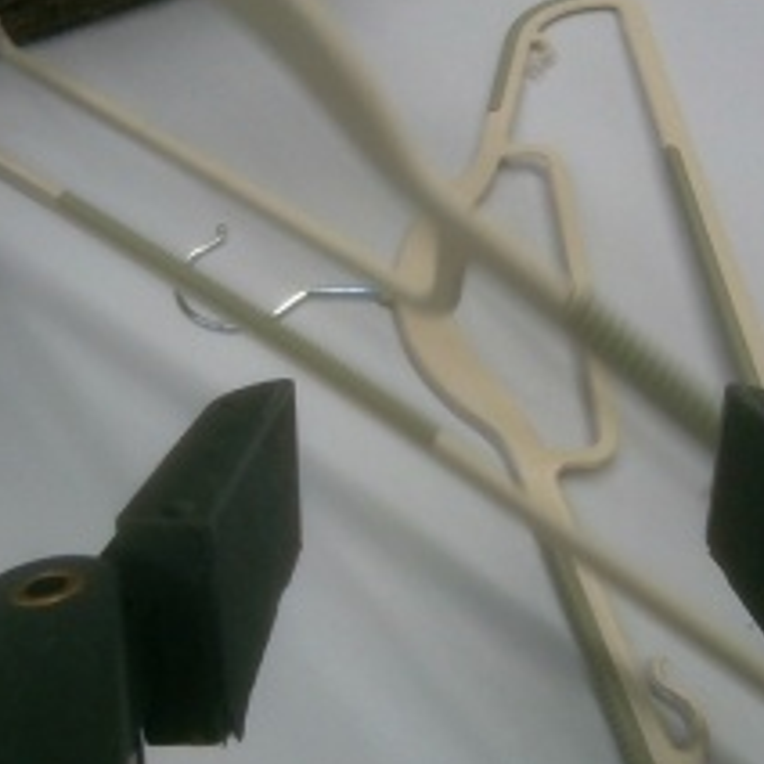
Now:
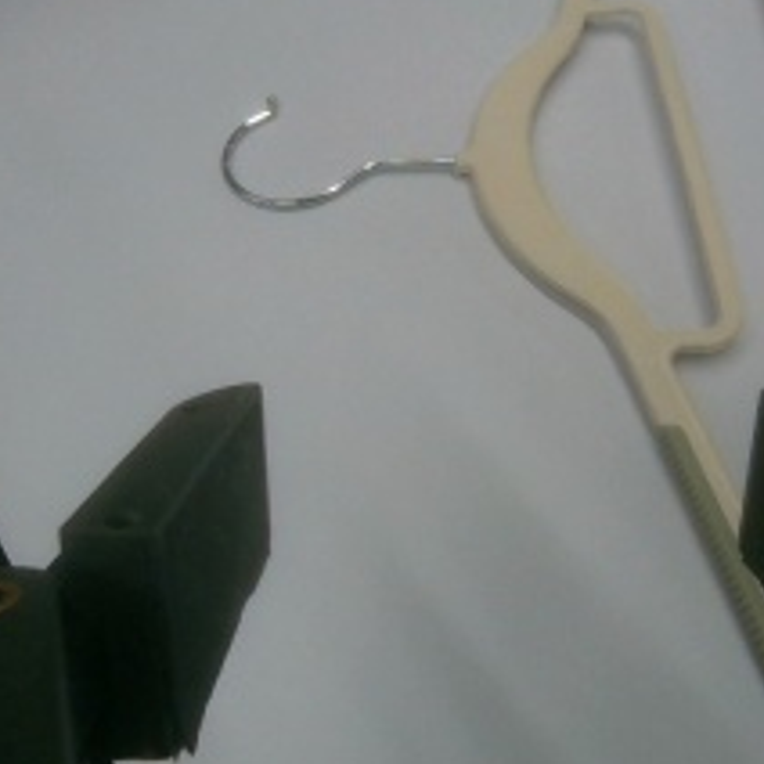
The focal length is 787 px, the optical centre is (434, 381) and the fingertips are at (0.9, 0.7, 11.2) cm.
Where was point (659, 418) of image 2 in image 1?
[545, 529]
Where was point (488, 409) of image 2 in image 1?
[399, 519]
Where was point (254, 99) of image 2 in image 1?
[205, 227]
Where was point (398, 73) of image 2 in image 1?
[334, 206]
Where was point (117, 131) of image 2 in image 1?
[80, 253]
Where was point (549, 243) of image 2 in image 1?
[458, 367]
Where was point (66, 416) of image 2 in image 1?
[27, 518]
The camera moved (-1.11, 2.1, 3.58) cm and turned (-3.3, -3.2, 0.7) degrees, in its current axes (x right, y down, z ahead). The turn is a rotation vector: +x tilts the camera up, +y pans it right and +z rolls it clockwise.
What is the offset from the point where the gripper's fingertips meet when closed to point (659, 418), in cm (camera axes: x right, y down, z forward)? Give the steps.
Match in image 1: (545, 529)
Lens distortion: small
Without the rotation = (545, 529) rotated by (3.3, 3.2, -0.7) degrees = (591, 482)
Parallax in x = 591 - 659 = -68 px
Pixels from centre = 591 - 434 = 157 px
Depth = (focal length * move right - pixels from centre * move ahead) / parallax = (787 * (-1.11) - 157 * 3.58) / (-68) = (-873.57 - 562.06) / (-68) = -1435.63 / (-68) = 21.1 cm
Right of the camera = (x - centre x) * depth / focal length = (659 - 434) * 21.1 / 787 = 6.0 cm
Down from the camera = (y - centre y) * depth / focal length = (418 - 381) * 21.1 / 787 = 1.0 cm
Offset = (right, down, depth) - fingertips = (6.0, 1.0, 21.1) - (0.9, 0.7, 11.2) = (5.1, 0.3, 9.9) cm
Between the fingers? no
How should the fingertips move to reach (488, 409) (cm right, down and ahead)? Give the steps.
Match in image 1: (399, 519)
Lens distortion: small
Without the rotation = (399, 519) rotated by (3.3, 3.2, -0.7) degrees = (444, 473)
Parallax in y = 473 - 409 = 64 px
Pixels from centre = 473 - 381 = 92 px
Depth = (focal length * move down - pixels from centre * move ahead) / parallax = (787 * 2.1 - 92 * 3.58) / 64 = (1652.7 - 329.36) / 64 = 1323.34 / 64 = 20.7 cm
Right of the camera = (x - centre x) * depth / focal length = (488 - 434) * 20.7 / 787 = 1.4 cm
Down from the camera = (y - centre y) * depth / focal length = (409 - 381) * 20.7 / 787 = 0.7 cm
Offset = (right, down, depth) - fingertips = (1.4, 0.7, 20.7) - (0.9, 0.7, 11.2) = (0.5, 0.0, 9.5) cm
Between the fingers? no
